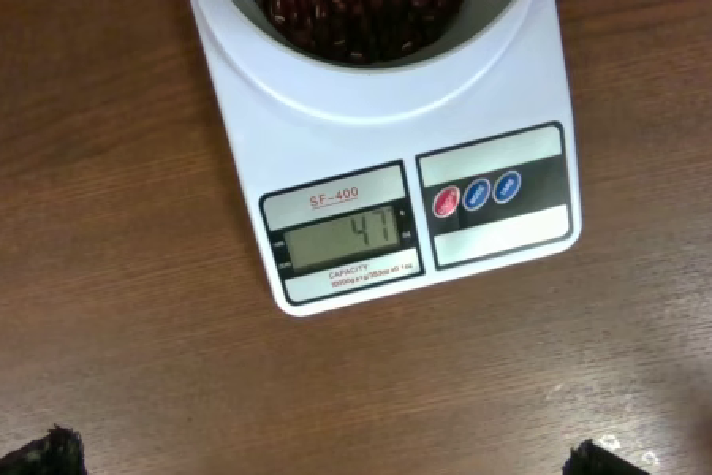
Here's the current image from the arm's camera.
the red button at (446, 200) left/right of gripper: right
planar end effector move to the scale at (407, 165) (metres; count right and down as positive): [0.03, -0.02]
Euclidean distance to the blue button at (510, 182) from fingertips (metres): 0.18
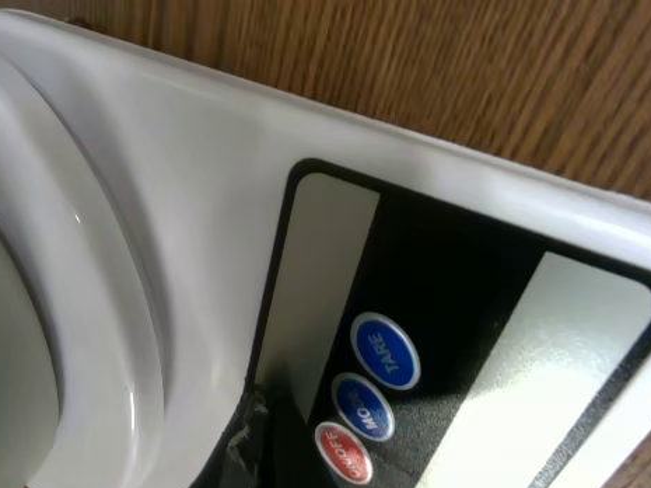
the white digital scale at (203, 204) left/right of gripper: left
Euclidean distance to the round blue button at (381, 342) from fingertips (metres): 0.03
